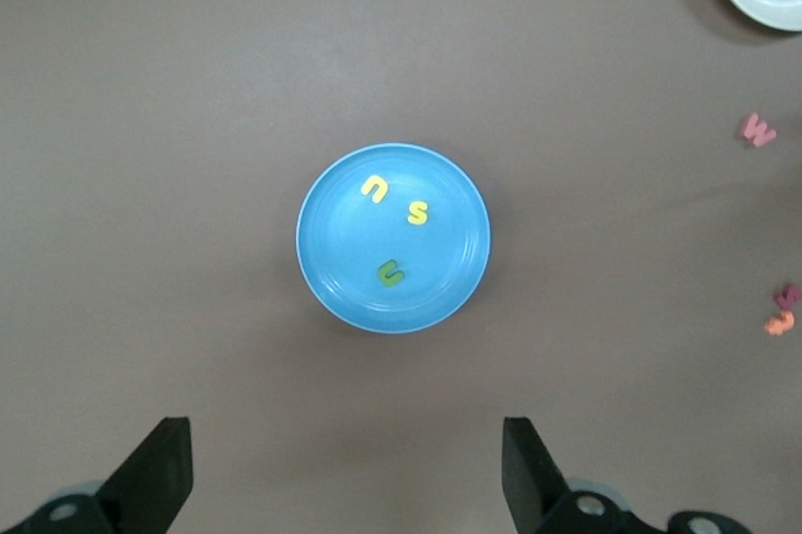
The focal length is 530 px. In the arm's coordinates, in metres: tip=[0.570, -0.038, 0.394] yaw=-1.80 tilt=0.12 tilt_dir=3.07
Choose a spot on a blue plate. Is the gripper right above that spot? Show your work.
Blue plate: pixel (394, 224)
Spot straight below the gripper: (365, 213)
Error right in the picture ~ 0.030 m
Error up in the picture ~ -0.011 m
Picture right, in the arm's axes = (cos(yaw), sin(yaw)) = (cos(-1.80), sin(-1.80)) = (-0.227, -0.974)
Picture up, in the arm's axes = (-sin(yaw), cos(yaw)) = (0.974, -0.227)
Move = error right * picture right + error up * picture up = 0.030 * (-0.227, -0.974) + (-0.011) * (0.974, -0.227) = (-0.018, -0.027) m
Goal = tip + move = (0.570, -0.038) + (-0.018, -0.027) = (0.552, -0.065) m
Length of the move = sqrt((-0.018)**2 + (-0.027)**2) = 0.032 m
Lined up (within 0.02 m)? 0.032 >= 0.02, so no
